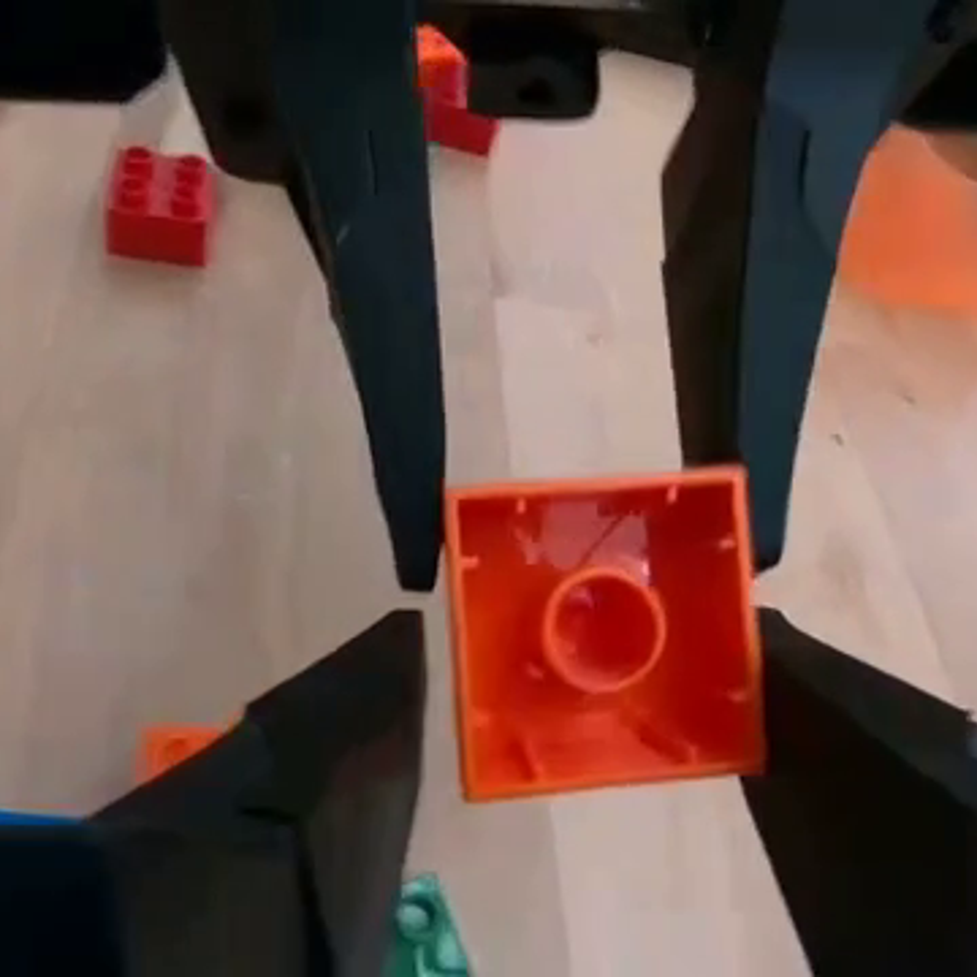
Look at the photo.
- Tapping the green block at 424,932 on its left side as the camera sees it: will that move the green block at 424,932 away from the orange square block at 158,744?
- yes
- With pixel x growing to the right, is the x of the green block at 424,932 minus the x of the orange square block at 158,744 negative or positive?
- positive
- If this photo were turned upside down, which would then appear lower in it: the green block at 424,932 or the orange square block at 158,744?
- the orange square block
